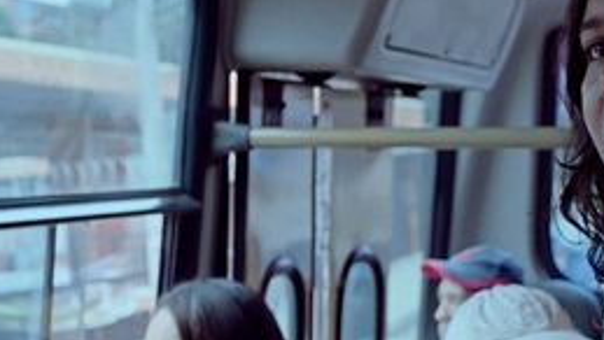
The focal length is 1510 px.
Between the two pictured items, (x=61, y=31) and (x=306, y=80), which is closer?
(x=61, y=31)

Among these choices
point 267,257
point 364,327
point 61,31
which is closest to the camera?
point 61,31

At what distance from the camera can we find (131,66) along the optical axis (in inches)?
130

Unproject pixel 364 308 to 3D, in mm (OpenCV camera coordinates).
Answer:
(182, 401, 4347)

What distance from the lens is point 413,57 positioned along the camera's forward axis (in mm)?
3761

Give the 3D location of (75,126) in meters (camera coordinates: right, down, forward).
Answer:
(-0.45, -0.09, 3.04)

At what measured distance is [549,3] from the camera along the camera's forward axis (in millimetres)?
5113

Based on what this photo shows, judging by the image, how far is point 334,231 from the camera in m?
4.04

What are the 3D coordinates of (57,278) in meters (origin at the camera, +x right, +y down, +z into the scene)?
(-0.47, 0.21, 2.94)

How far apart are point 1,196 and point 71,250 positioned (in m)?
0.30

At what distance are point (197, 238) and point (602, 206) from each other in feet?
6.20

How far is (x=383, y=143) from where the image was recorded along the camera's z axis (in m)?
3.04

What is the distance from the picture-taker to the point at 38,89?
2.92m

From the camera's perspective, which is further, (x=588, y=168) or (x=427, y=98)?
(x=427, y=98)

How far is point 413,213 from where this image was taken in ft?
15.9

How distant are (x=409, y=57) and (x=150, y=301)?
2.97 feet

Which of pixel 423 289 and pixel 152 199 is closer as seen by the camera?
pixel 152 199

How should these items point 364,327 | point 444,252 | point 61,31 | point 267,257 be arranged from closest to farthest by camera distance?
1. point 61,31
2. point 267,257
3. point 364,327
4. point 444,252

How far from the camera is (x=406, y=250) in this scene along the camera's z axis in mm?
4745

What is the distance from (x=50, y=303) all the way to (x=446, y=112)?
2349mm

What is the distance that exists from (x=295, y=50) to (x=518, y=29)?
1.51 meters

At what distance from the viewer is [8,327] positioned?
2.84 metres

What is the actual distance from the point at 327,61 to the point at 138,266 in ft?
2.09
